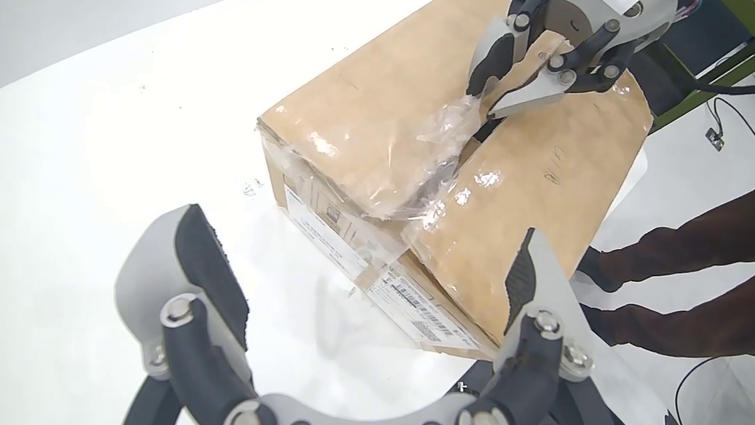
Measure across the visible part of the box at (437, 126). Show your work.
Physical size ≈ 23.8 cm
Edges: (357, 50), (578, 260)
Size in the image = sqrt((578 - 357)^2 + (260 - 50)^2) = 305 px
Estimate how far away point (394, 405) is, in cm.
32.1
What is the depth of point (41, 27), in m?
1.094
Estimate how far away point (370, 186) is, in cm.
21.6
